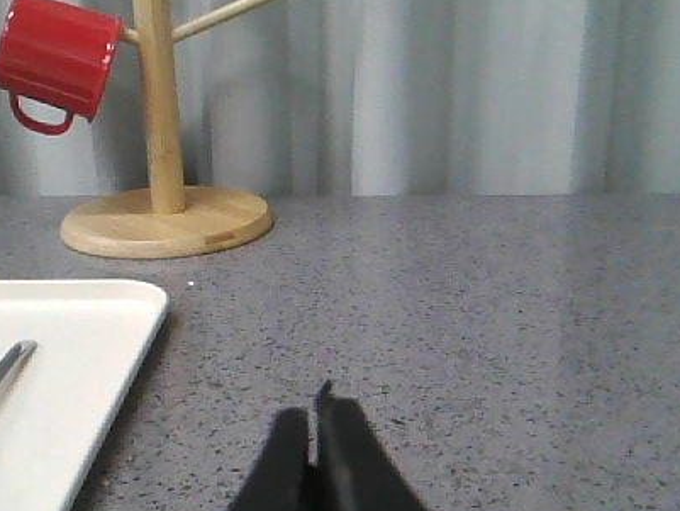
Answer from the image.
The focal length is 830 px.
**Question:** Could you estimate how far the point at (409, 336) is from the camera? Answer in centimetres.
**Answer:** Around 42.7 centimetres.

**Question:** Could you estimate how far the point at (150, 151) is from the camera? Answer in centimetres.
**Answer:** Around 58.3 centimetres.

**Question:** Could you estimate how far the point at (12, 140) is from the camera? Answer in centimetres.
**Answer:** Around 69.1 centimetres.

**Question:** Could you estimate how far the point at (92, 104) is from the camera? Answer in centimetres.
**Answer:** Around 53.0 centimetres.

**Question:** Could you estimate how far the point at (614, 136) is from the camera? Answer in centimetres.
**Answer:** Around 68.7 centimetres.

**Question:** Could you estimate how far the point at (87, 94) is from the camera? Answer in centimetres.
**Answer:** Around 52.5 centimetres.

